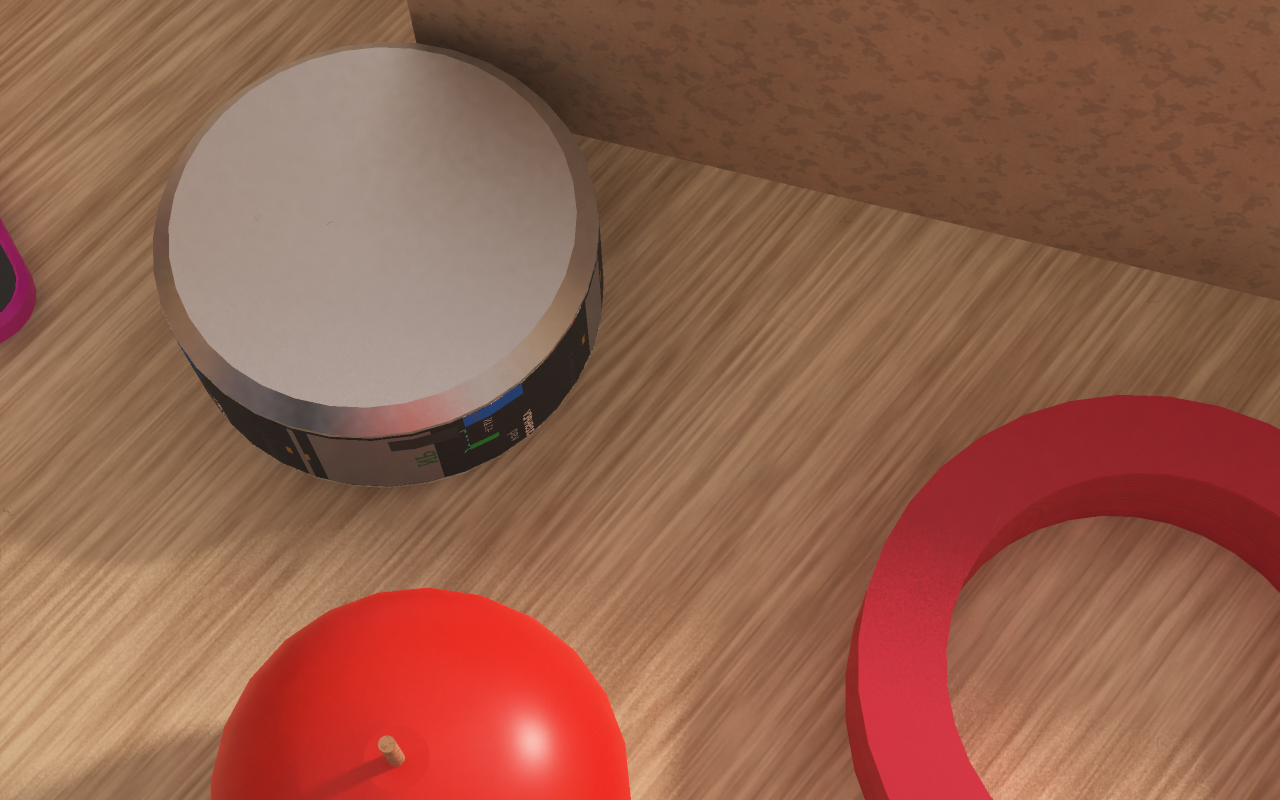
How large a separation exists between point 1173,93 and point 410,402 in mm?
146

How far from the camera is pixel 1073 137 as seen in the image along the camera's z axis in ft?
1.086

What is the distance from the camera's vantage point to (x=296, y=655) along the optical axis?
0.922 feet

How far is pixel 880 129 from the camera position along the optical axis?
0.346m

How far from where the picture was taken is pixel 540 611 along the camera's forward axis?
13.36 inches

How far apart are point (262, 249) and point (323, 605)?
0.226 ft

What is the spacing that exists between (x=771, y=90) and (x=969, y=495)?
0.288 feet

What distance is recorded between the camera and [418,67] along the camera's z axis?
1.137ft

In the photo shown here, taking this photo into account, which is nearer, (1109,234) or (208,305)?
(208,305)

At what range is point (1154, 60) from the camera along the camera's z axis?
304mm

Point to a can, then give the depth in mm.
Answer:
(383, 262), 330 mm

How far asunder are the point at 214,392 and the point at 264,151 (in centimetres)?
4.7

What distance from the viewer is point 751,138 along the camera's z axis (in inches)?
14.28

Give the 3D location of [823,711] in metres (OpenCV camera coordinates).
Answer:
(0.034, 0.058, 0.331)

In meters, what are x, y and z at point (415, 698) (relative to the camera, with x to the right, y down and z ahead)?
(-0.034, 0.045, 0.269)

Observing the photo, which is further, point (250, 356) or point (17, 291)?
point (17, 291)

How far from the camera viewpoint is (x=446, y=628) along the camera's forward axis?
0.279 m

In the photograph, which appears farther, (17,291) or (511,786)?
(17,291)
